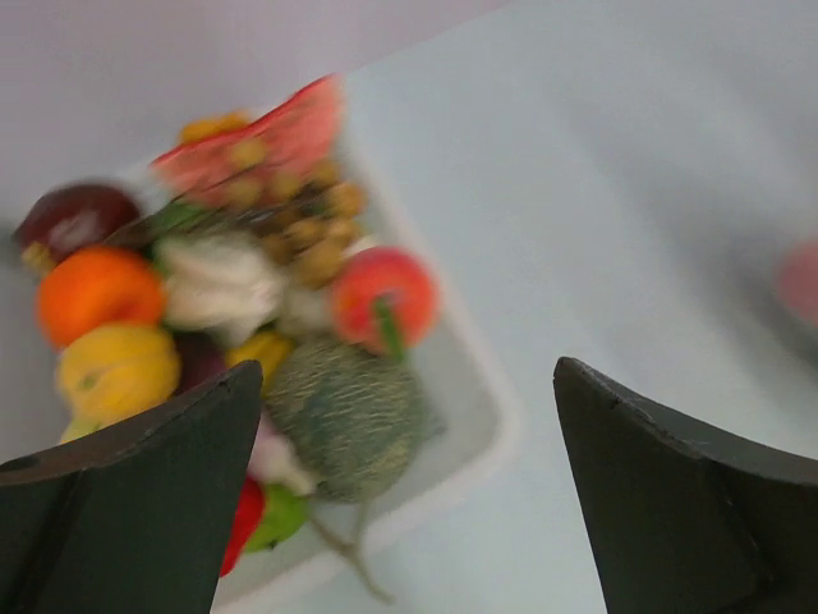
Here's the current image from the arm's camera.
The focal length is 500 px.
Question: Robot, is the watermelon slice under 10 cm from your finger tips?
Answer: no

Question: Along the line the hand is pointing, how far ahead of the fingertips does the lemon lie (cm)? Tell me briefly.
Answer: 7.0 cm ahead.

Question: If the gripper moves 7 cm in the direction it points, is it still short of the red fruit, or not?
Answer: yes

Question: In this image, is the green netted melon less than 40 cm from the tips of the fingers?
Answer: yes

